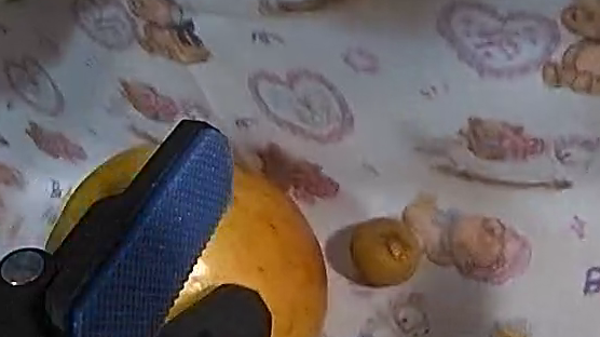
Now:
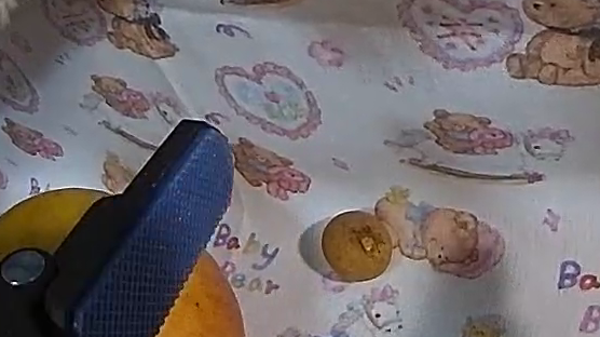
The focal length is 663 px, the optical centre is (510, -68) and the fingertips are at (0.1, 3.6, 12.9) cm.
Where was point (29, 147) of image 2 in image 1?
[52, 149]
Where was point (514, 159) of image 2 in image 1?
[543, 166]
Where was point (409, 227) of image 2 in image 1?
[436, 233]
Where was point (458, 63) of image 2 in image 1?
[493, 71]
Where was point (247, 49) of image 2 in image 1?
[282, 55]
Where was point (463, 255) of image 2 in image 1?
[490, 261]
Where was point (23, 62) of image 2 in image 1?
[49, 65]
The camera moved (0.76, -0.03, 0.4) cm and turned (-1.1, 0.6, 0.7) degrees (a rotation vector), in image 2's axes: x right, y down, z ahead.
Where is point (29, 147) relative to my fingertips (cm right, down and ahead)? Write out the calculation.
In image 1: (52, 149)
Lens distortion: too large to triangulate
Depth by eye ~ 23.0 cm
Right of the camera ~ -21.8 cm
Down from the camera ~ 9.7 cm
From the fingertips = (right, down, depth) - fingertips = (-21.8, 9.7, 23.0) - (0.1, 3.6, 12.9) = (-21.9, 6.1, 10.1) cm
Would closing now pinch that exact spot? no
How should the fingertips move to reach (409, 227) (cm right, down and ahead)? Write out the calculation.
In image 1: (436, 233)
Lens distortion: too large to triangulate
Depth by eye ~ 20.6 cm
Right of the camera ~ -3.4 cm
Down from the camera ~ 9.9 cm
From the fingertips = (right, down, depth) - fingertips = (-3.4, 9.9, 20.6) - (0.1, 3.6, 12.9) = (-3.5, 6.3, 7.7) cm
Would closing now pinch that exact spot? no
